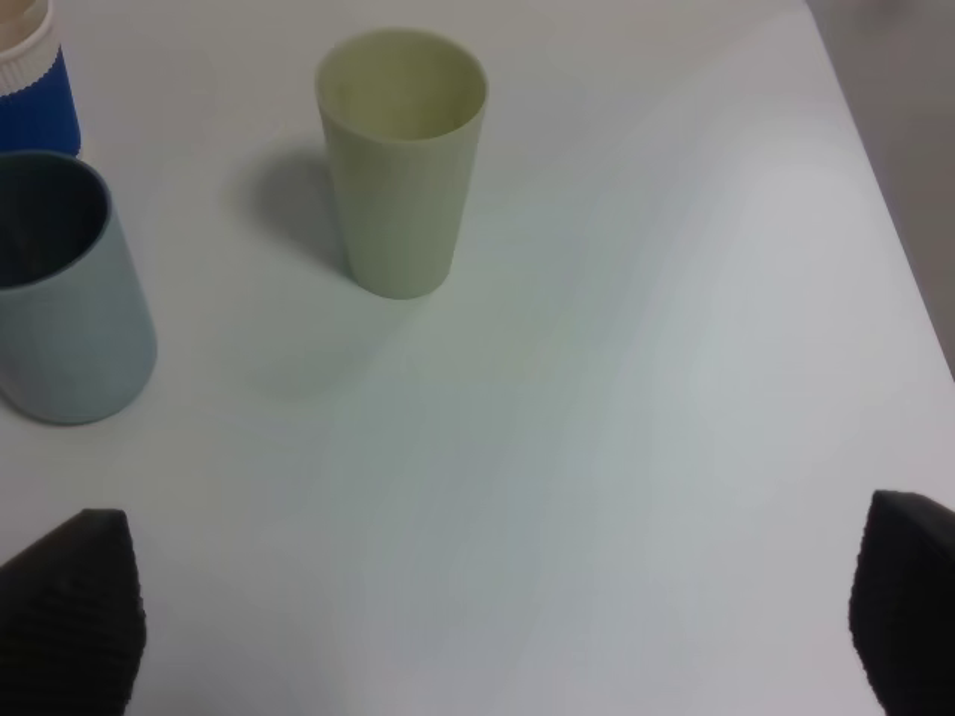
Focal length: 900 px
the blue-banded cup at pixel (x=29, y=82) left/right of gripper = left
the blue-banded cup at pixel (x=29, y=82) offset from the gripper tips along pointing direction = 33.5 cm
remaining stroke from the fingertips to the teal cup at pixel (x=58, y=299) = 20.5 cm
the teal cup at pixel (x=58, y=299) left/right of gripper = left
